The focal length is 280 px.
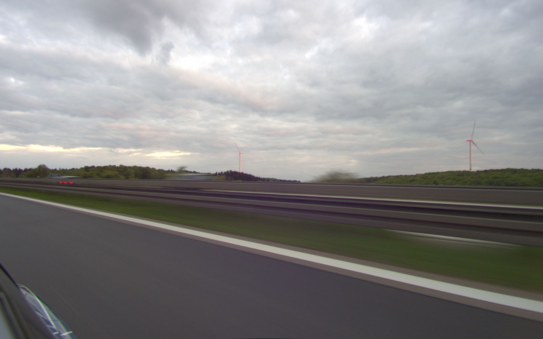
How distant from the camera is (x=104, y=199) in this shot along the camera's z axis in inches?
578

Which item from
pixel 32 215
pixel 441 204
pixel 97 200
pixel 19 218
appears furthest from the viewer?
pixel 97 200

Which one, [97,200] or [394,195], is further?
[97,200]

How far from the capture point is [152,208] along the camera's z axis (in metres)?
10.8

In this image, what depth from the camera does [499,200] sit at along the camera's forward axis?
408 cm

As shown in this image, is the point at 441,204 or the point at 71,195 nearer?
the point at 441,204

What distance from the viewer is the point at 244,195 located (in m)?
9.82

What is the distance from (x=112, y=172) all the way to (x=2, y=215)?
53340 mm

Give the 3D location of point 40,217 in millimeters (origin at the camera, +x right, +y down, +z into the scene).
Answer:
(-8095, 1688, 10058)

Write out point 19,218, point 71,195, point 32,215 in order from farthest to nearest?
point 71,195, point 32,215, point 19,218

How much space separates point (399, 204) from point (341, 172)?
20.3 meters

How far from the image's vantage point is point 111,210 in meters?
11.1

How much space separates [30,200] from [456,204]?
20.9 m

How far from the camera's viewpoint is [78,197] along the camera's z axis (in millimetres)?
15687

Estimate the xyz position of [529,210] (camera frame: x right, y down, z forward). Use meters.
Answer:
(5.06, 0.79, 5.44)

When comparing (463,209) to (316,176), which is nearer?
(463,209)

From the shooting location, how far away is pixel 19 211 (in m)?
11.6

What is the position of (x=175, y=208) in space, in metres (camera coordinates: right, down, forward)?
(-3.19, 1.33, 9.77)

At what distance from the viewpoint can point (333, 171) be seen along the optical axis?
26547mm

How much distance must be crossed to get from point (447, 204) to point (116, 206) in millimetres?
11802

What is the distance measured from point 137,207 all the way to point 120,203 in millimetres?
1755

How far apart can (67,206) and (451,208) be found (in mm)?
15200

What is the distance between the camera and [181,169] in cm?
4009
